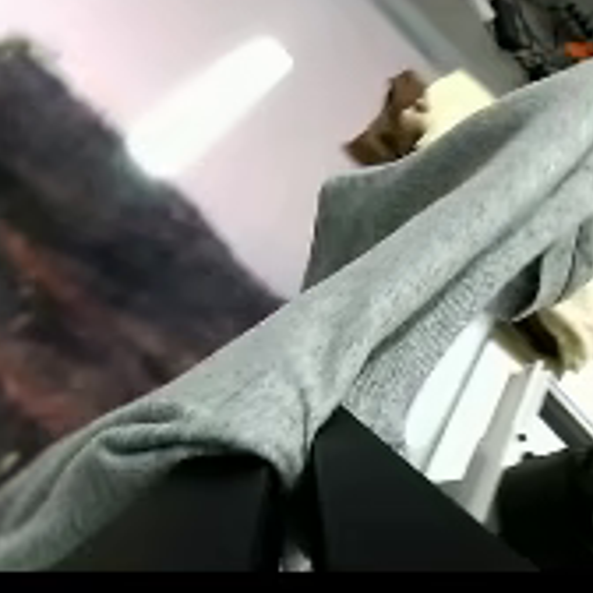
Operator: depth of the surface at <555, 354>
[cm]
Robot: around 93.7 cm
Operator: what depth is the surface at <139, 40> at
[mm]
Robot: around 791 mm
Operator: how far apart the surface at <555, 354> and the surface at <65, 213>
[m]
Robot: around 0.559 m
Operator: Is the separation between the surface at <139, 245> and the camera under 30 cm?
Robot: no
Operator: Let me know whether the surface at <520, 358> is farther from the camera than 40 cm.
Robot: yes
